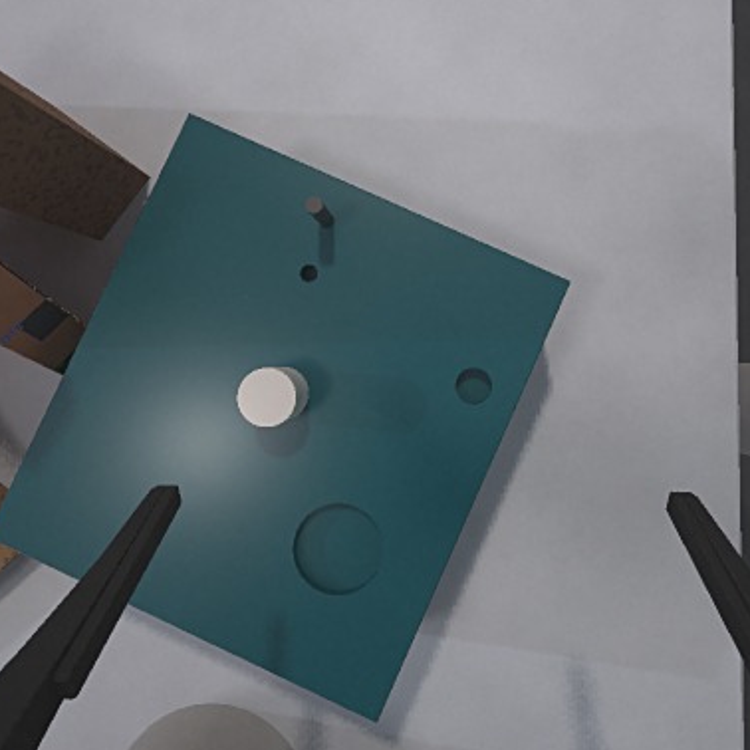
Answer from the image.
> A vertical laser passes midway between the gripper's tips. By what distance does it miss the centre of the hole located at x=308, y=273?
Around 6.0 centimetres.
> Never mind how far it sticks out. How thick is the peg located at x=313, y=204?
Around 0.5 centimetres.
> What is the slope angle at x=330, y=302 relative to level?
Around 0°.
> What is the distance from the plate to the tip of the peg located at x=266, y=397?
Around 1.6 centimetres.
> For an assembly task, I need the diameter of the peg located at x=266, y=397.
Around 1.6 centimetres.
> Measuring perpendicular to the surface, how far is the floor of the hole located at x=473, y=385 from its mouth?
Around 0.6 centimetres.
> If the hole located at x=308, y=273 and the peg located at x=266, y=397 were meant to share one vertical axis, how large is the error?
Around 3.7 centimetres.
